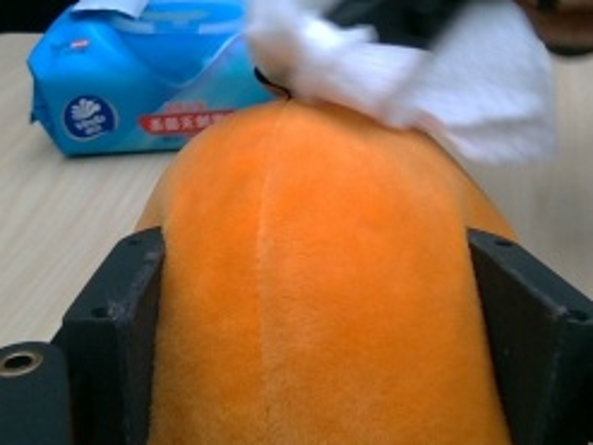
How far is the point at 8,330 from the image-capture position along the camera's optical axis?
23.7cm

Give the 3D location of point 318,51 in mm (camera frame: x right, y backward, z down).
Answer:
(4, -106, -35)

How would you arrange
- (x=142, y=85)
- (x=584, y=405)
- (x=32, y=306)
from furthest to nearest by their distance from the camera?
(x=142, y=85) → (x=32, y=306) → (x=584, y=405)

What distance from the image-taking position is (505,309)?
0.265ft

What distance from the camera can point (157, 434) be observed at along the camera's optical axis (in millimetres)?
75

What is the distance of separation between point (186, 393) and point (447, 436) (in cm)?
3.8

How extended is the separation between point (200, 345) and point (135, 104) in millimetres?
266

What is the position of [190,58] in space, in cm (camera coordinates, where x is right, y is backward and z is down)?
(-6.2, -30.1, -9.5)

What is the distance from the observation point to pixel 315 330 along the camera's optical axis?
0.07m

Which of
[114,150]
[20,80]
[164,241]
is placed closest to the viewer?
[164,241]

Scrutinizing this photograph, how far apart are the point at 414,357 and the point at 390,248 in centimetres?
1.7

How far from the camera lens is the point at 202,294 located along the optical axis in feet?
0.26

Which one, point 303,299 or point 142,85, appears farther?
point 142,85

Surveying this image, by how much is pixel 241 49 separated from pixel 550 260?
19.7cm

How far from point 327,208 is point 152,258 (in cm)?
2.9

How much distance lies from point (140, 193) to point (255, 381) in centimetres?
25.7

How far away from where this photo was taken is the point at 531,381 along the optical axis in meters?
0.07

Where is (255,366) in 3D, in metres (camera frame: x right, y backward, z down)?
(-0.006, -0.073, 0.020)

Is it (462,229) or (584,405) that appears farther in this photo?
(462,229)

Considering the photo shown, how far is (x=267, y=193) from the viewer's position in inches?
3.31

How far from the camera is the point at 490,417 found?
7.9 cm

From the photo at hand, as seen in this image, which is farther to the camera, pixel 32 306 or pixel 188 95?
pixel 188 95

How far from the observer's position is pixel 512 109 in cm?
12.6
